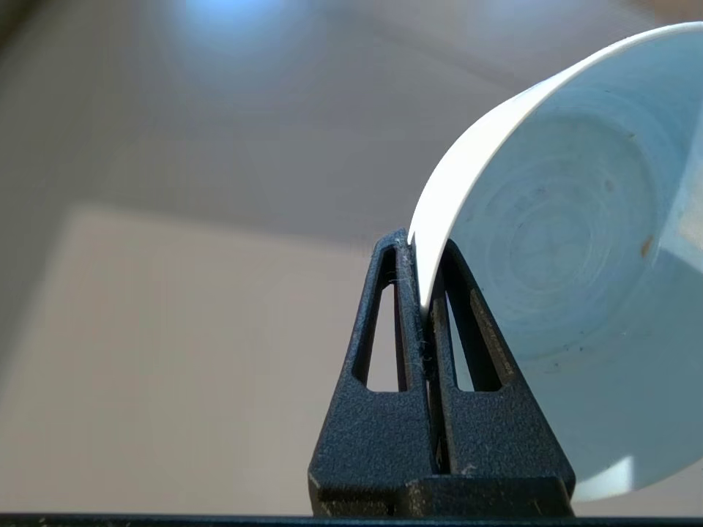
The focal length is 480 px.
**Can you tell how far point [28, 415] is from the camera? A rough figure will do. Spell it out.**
One hundred sixty-seven millimetres.

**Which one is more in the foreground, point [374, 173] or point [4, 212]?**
Point [4, 212].

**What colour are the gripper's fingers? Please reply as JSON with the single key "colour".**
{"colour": "black"}

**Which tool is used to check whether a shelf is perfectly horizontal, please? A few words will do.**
A spirit level

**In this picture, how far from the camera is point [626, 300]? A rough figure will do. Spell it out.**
One hundred ninety millimetres.

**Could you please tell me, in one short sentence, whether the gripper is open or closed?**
The gripper is closed on the rim of a container.

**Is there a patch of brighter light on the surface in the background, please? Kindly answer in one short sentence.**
Yes, part of the surface is more brightly lit than the rest.

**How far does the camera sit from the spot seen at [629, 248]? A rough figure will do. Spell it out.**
One hundred eighty-one millimetres.

